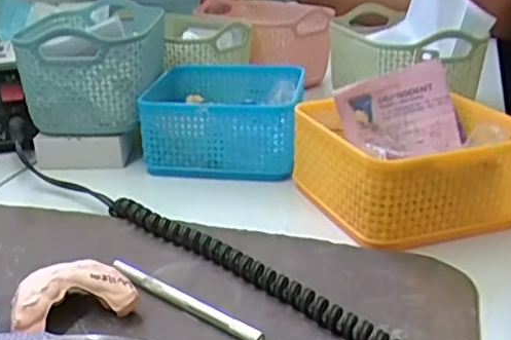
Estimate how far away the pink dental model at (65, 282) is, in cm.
35.0
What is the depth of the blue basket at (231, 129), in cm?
57.3
